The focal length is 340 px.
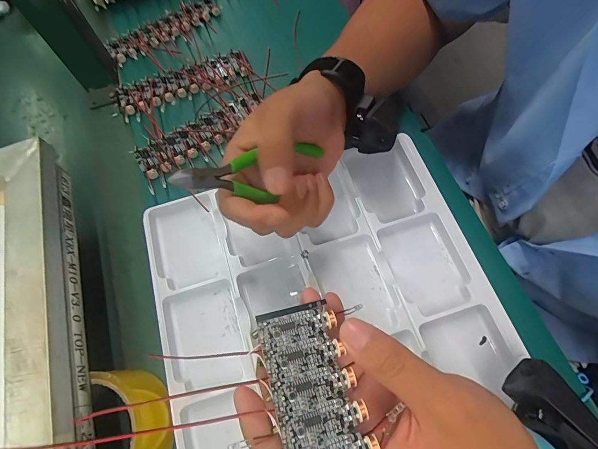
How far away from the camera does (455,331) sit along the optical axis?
0.978 feet

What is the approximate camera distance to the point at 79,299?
0.275m

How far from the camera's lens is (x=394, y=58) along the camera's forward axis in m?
0.375

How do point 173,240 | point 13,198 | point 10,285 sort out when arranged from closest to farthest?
point 10,285
point 13,198
point 173,240

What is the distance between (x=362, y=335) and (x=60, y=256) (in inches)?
9.68

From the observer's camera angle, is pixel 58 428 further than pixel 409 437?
Yes

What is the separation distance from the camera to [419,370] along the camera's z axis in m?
0.171

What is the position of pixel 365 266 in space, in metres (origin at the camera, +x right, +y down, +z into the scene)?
(0.062, 0.039, 0.318)

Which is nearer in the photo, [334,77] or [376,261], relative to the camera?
[334,77]

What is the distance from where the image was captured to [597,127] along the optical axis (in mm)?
240

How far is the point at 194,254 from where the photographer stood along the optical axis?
33.0 cm

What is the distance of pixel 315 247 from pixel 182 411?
17.0 centimetres

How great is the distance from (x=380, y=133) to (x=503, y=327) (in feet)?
0.621

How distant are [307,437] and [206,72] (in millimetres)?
401

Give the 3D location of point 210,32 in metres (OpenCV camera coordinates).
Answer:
(-0.114, -0.246, 0.441)

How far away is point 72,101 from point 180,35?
0.396 meters

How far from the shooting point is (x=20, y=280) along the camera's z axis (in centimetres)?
24.3

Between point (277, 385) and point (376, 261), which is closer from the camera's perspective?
point (277, 385)

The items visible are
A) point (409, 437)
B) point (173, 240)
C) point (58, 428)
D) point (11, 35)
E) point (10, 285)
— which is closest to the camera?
point (409, 437)

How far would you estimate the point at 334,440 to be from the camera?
16.6 centimetres

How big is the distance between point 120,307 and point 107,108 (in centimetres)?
24.4

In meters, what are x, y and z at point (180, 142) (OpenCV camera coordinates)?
(-0.131, -0.091, 0.379)

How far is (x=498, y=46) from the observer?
725 mm
